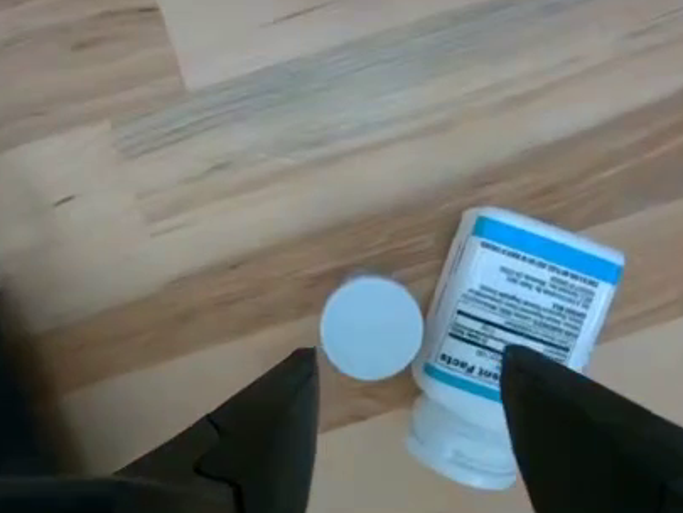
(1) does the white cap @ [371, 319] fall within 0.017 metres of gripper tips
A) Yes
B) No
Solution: B
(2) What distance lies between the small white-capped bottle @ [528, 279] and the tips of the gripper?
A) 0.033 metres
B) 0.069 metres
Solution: B
